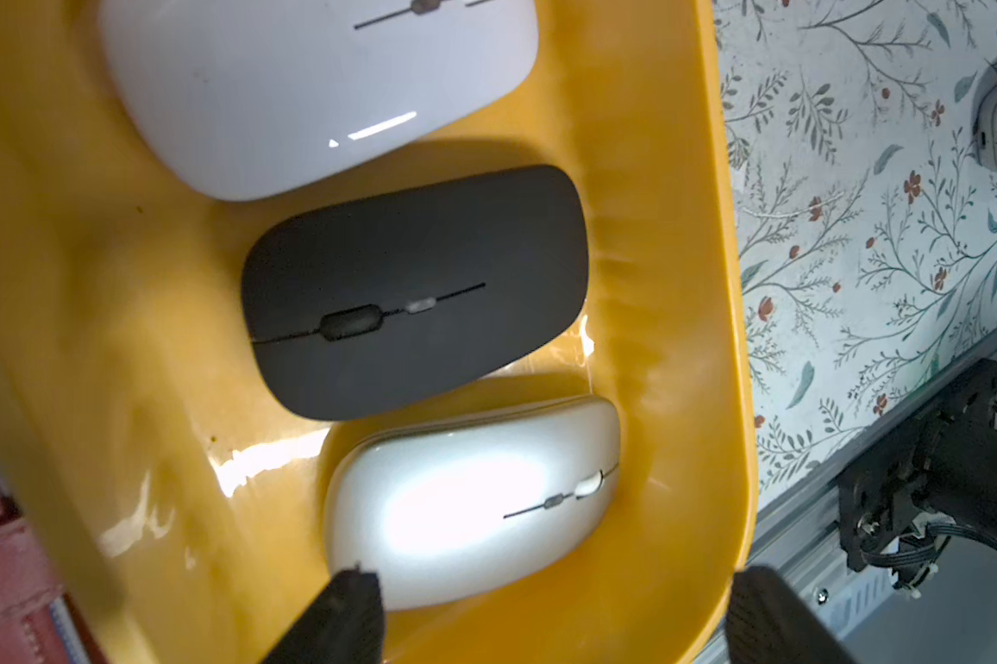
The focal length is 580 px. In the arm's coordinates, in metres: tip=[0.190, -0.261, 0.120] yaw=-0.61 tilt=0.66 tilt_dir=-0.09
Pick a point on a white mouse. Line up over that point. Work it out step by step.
White mouse: at (314, 30)
Going straight down, the gripper lands at: (381, 421)
Error right in the picture ≈ -0.014 m
Error up in the picture ≈ 0.095 m
Picture right, in the arm's axes = (cos(yaw), sin(yaw)) = (cos(-0.61), sin(-0.61)) = (0.820, -0.573)
Picture up, in the arm's axes = (-sin(yaw), cos(yaw)) = (0.573, 0.820)
Move = error right · picture right + error up · picture up = -0.014 · (0.820, -0.573) + 0.095 · (0.573, 0.820) = (0.043, 0.086) m
Target = tip + move = (0.190, -0.261) + (0.043, 0.086) = (0.233, -0.175) m
Length of the move = √(0.043² + 0.086²) = 0.096 m
Already lined up (within 0.02 m)? 0.096 ≥ 0.02, so no
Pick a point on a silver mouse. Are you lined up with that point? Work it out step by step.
Silver mouse: at (472, 504)
Going straight down, the gripper lands at: (381, 421)
Error right in the picture ≈ 0.026 m
Error up in the picture ≈ -0.030 m
Picture right, in the arm's axes = (cos(yaw), sin(yaw)) = (cos(-0.61), sin(-0.61)) = (0.820, -0.573)
Picture up, in the arm's axes = (-sin(yaw), cos(yaw)) = (0.573, 0.820)
Move = error right · picture right + error up · picture up = 0.026 · (0.820, -0.573) + (-0.030) · (0.573, 0.820) = (0.004, -0.039) m
Target = tip + move = (0.190, -0.261) + (0.004, -0.039) = (0.194, -0.300) m
Length of the move = √(0.004² + (-0.039)²) = 0.039 m
Lined up (within 0.02 m)? 0.039 ≥ 0.02, so no
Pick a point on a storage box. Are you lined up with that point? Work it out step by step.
Storage box: at (701, 153)
Going straight down, the gripper lands at: (381, 421)
Error right in the picture ≈ 0.080 m
Error up in the picture ≈ 0.068 m
Picture right, in the arm's axes = (cos(yaw), sin(yaw)) = (cos(-0.61), sin(-0.61)) = (0.820, -0.573)
Picture up, in the arm's axes = (-sin(yaw), cos(yaw)) = (0.573, 0.820)
Move = error right · picture right + error up · picture up = 0.080 · (0.820, -0.573) + 0.068 · (0.573, 0.820) = (0.105, 0.010) m
Target = tip + move = (0.190, -0.261) + (0.105, 0.010) = (0.295, -0.251) m
Length of the move = √(0.105² + 0.010²) = 0.105 m
Lined up (within 0.02 m)? 0.105 ≥ 0.02, so no
